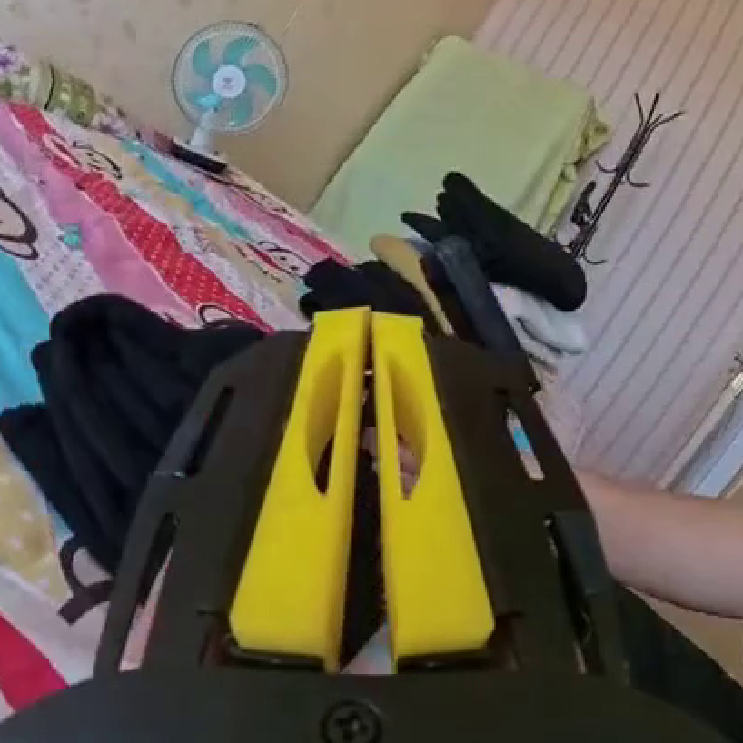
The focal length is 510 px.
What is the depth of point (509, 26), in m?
2.245
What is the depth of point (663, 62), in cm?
196.5
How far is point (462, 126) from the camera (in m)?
2.039
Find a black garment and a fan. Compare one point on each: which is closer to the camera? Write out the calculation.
Black garment: pixel (505, 247), depth ≈ 75.6 cm
Fan: pixel (226, 77), depth ≈ 133.2 cm
Comparison: 75.6 < 133.2
Closer: black garment
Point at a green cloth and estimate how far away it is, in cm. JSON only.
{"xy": [516, 131], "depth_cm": 197.3}
